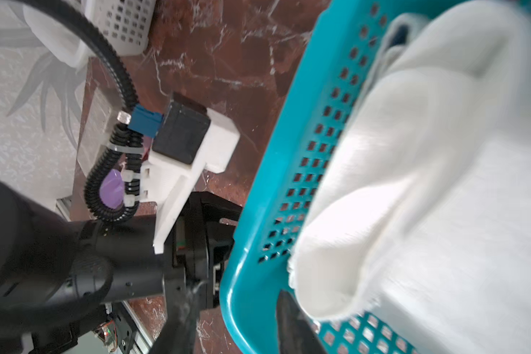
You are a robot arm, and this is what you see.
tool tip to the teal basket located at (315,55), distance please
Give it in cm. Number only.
11.8
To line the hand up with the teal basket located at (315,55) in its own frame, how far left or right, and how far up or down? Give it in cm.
right: 4.5, up: 7.6
